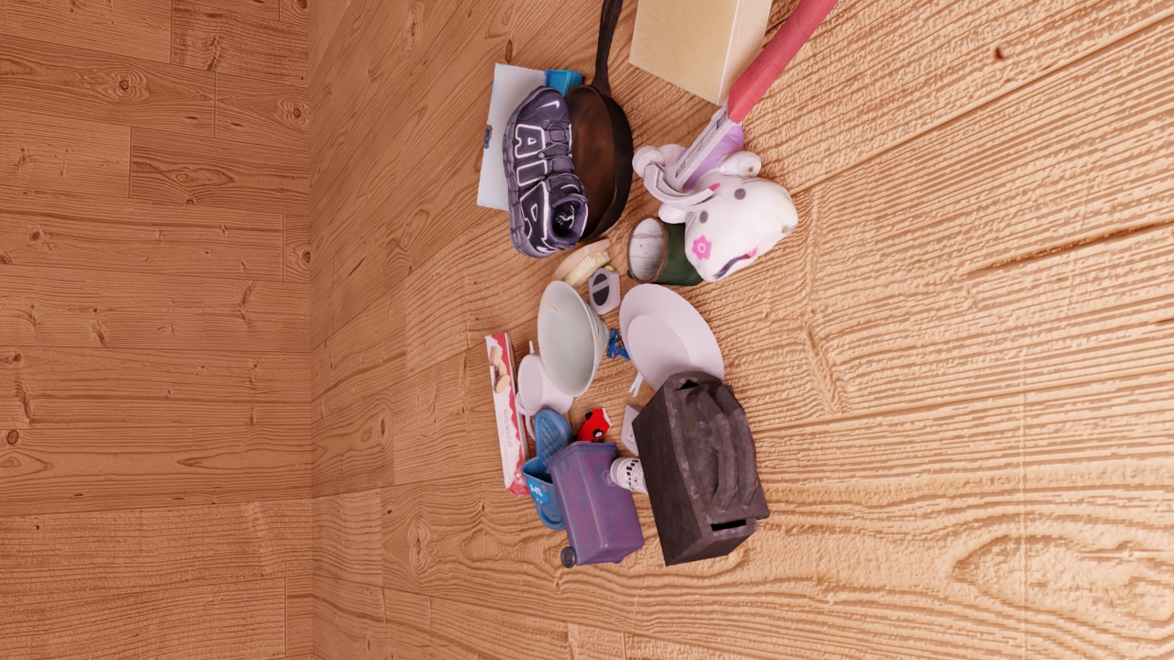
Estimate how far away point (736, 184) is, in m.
0.913
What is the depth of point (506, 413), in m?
1.413
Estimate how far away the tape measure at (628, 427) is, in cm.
115.1
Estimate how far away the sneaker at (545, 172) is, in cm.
120.9
